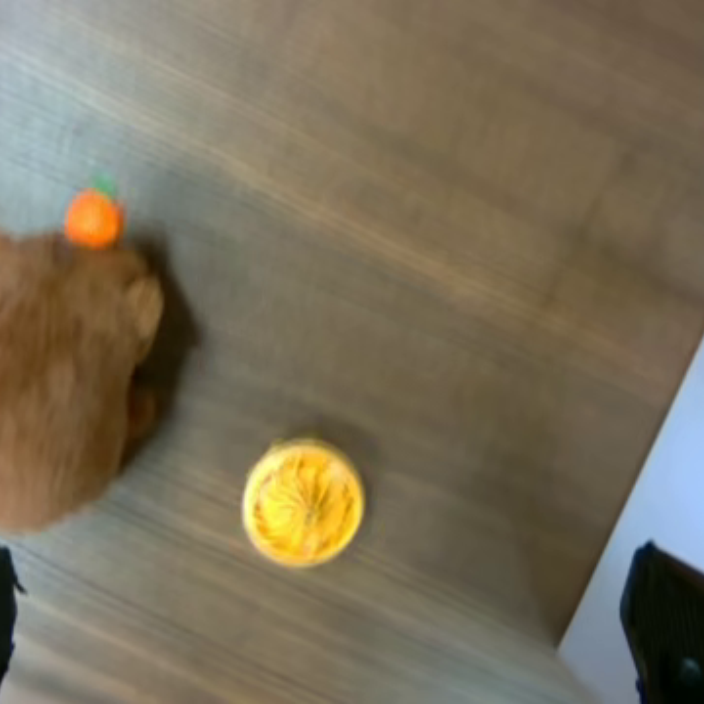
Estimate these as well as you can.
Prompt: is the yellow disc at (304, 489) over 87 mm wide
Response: nope

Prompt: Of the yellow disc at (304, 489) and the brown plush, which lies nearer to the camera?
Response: the brown plush

